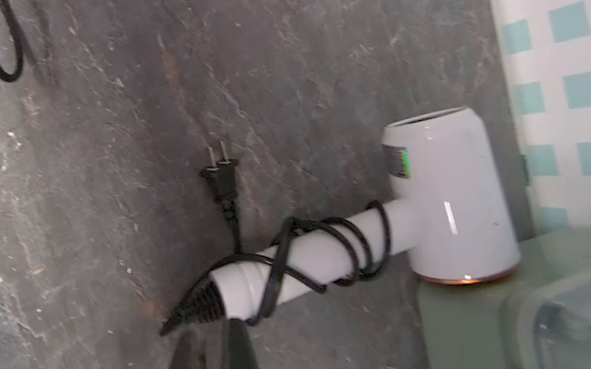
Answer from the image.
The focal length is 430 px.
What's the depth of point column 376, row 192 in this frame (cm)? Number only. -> 39.4
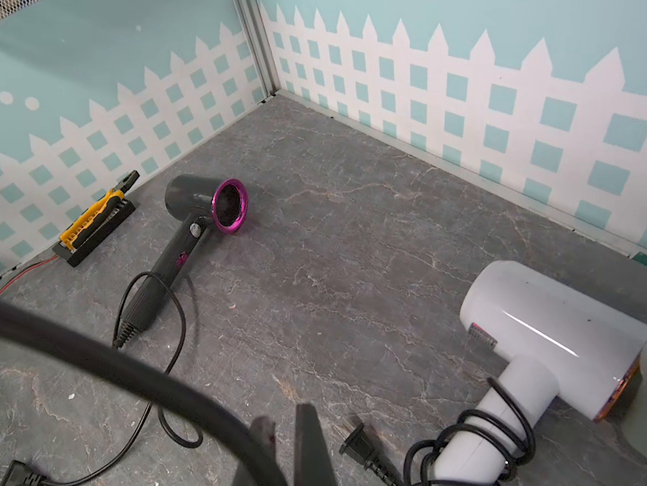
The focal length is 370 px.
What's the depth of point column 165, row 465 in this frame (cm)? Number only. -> 34.7
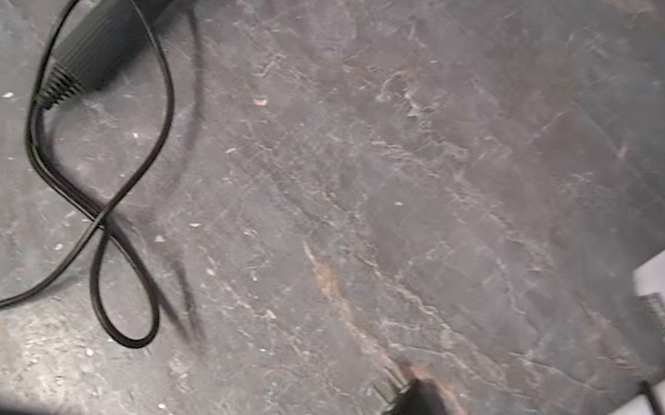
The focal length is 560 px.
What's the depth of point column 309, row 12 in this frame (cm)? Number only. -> 41.7
